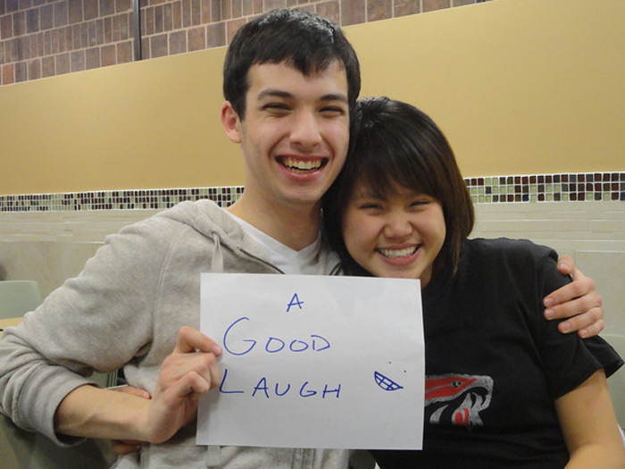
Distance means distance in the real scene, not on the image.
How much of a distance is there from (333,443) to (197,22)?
11.0 feet

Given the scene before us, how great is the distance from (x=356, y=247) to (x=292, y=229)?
13 centimetres

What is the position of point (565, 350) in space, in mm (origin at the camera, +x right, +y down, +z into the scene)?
(434, 199, 1030)

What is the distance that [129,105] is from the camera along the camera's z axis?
130 inches

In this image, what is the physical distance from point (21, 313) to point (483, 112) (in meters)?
2.20

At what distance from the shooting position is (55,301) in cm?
98

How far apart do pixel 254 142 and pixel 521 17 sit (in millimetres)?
1554

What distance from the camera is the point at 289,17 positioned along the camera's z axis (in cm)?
107

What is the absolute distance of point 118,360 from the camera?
1000 mm

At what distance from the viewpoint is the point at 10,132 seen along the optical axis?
3809mm

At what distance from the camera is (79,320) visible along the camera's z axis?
37.6 inches

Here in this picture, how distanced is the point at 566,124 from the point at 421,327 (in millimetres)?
1509

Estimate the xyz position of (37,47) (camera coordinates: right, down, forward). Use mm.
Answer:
(-2006, -1359, 4379)

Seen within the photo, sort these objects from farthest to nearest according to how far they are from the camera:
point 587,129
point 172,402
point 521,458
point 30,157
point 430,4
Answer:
1. point 30,157
2. point 430,4
3. point 587,129
4. point 521,458
5. point 172,402

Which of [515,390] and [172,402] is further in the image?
[515,390]

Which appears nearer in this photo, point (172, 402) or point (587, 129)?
point (172, 402)

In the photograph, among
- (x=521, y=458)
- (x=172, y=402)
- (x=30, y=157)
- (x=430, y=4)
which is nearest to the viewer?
(x=172, y=402)

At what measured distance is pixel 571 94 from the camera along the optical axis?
212 centimetres

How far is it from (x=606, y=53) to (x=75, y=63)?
3466mm

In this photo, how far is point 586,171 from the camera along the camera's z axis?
2.12 metres

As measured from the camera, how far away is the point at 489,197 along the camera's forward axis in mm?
2311

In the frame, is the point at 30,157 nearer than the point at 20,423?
No

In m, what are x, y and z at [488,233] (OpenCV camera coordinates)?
(0.69, 0.00, 2.34)
